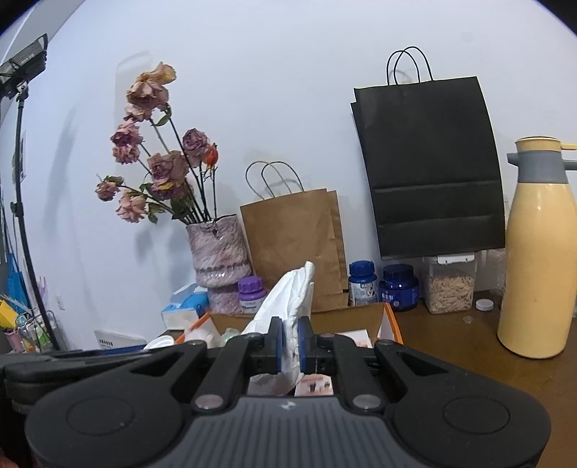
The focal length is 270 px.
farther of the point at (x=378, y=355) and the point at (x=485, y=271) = point at (x=485, y=271)
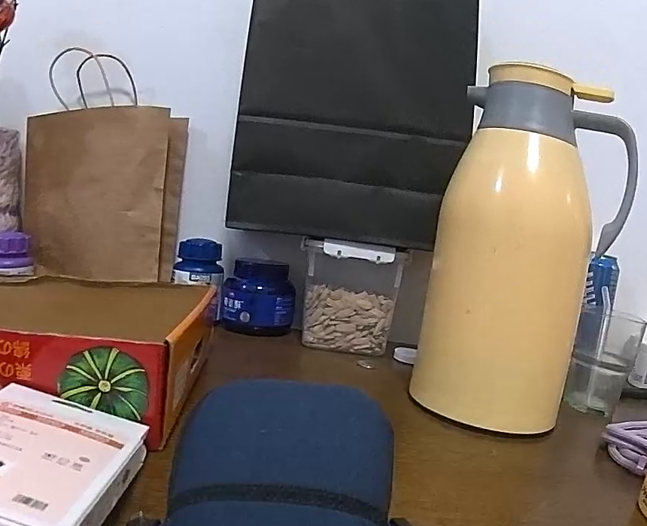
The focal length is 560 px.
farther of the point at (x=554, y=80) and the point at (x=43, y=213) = point at (x=43, y=213)
